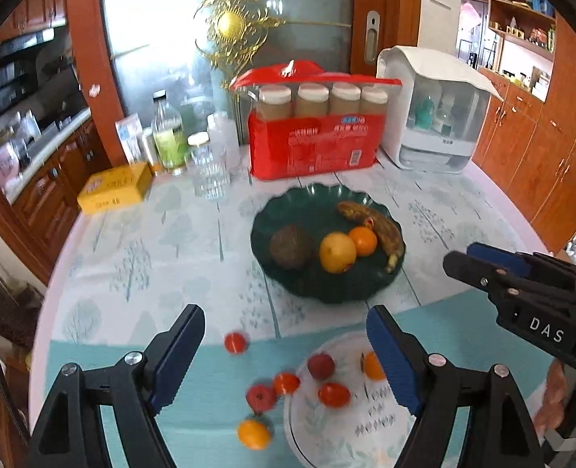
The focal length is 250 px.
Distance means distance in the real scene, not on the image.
Q1. How much is the distance from pixel 383,241 to pixel 290,139? Tell me briefly.
A1. From pixel 383,241 to pixel 290,139 it is 0.240 m.

Q2. Looking at this photo, is pixel 290,139 farther from the camera than pixel 422,273?
A2. Yes

Q3. How far is it from pixel 301,65 over to pixel 422,76? Tell me briefly.
A3. Between pixel 301,65 and pixel 422,76, the distance is 0.234 m.

Q4. Distance, pixel 422,273 to pixel 231,135? Tell me briefly.
A4. Going straight from pixel 422,273 to pixel 231,135 covers 0.456 m.

Q5. Need the farther of pixel 231,135 and pixel 422,76 from the camera. Use a full sentence.
A5. Between pixel 231,135 and pixel 422,76, the more distant from the lens is pixel 231,135.

Q6. is pixel 383,241 closer than 0.22 m to the camera
A6. No

Q7. Distance from camera to pixel 467,272: does it exceed 0.3 m?
A7. No

Q8. How far is pixel 301,65 from me, looking through this camera? Tell me briefly.
A8. By my estimate, pixel 301,65 is 0.365 m from the camera.

